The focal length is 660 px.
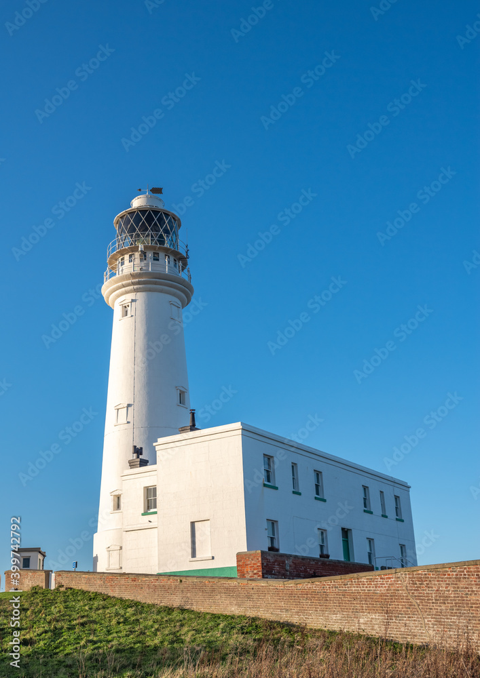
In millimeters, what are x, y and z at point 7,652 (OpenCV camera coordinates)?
(-5780, 7793, 16422)

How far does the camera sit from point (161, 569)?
2584 cm

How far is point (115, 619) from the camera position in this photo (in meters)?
19.6

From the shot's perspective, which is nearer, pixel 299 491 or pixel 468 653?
pixel 468 653

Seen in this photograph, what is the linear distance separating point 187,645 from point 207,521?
8.73 meters

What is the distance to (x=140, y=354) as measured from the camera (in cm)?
3306

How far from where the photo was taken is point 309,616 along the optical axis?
1839 centimetres

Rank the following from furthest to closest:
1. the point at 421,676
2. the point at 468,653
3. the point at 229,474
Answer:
1. the point at 229,474
2. the point at 468,653
3. the point at 421,676

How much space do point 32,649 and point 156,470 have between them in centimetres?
1157

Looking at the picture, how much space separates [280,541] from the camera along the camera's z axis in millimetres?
25469

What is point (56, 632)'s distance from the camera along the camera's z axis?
18.2 metres

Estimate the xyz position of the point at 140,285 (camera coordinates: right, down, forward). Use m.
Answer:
(-5.20, -2.78, 34.50)

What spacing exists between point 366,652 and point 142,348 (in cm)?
2078

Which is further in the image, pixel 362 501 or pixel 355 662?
pixel 362 501

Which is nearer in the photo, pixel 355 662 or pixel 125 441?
pixel 355 662

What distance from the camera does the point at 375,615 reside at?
17438 millimetres

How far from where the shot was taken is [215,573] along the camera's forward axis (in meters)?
24.3

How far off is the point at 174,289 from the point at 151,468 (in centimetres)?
1060

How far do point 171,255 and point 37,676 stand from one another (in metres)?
24.3

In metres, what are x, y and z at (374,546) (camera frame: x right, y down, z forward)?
(6.44, 9.97, 31.69)

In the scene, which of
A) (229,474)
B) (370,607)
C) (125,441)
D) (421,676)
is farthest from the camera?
(125,441)

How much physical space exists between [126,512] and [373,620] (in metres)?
14.0

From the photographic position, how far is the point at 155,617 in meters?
19.6
